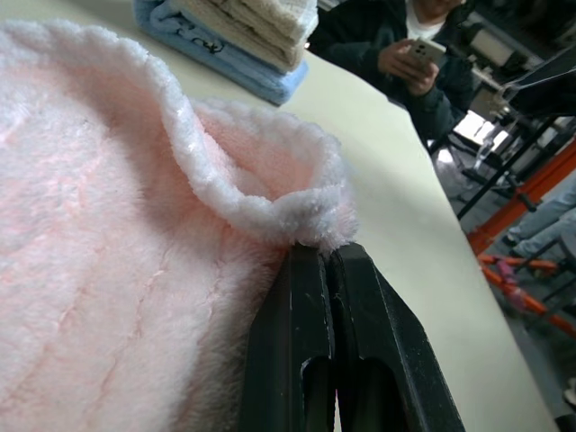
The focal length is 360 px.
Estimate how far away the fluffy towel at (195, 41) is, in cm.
31.5
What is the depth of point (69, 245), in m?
0.082
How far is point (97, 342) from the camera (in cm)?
7.0
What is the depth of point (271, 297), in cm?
6.8
